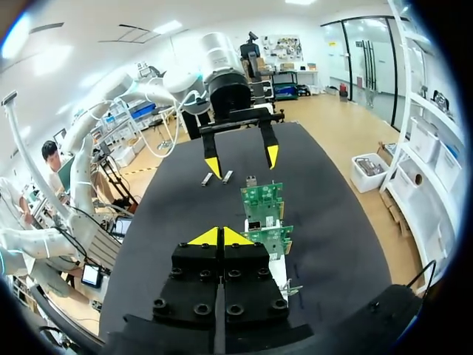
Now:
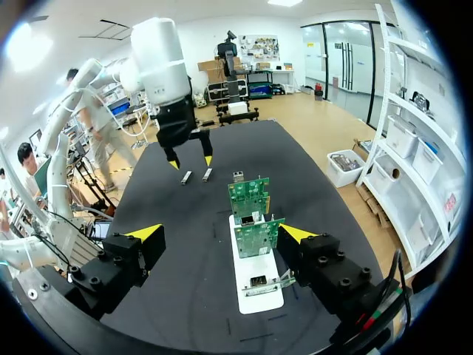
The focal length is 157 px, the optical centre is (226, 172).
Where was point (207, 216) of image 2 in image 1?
[224, 218]
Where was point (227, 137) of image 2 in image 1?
[249, 139]
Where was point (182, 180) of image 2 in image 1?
[203, 182]
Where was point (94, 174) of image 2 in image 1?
[119, 173]
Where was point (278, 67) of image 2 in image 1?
[303, 68]
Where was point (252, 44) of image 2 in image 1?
[274, 44]
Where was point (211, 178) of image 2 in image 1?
[231, 181]
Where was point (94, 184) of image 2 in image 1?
[118, 182]
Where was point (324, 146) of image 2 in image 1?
[348, 149]
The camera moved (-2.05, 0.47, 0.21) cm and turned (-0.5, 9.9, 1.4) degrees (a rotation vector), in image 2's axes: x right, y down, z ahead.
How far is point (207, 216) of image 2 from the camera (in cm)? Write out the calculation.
In image 1: (224, 218)
Lens distortion: small
Without the rotation = (224, 218) rotated by (0.5, -9.9, -1.4) degrees = (198, 218)
Parallax in x = 198 - 207 = -9 px, too small to triangulate
Depth ≈ 37.1 cm
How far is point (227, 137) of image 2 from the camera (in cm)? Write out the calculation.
In image 1: (249, 139)
Lens distortion: small
Without the rotation = (249, 139) rotated by (0.5, -9.9, -1.4) degrees = (221, 138)
Parallax in x = 221 - 227 = -6 px, too small to triangulate
Depth ≈ 65.4 cm
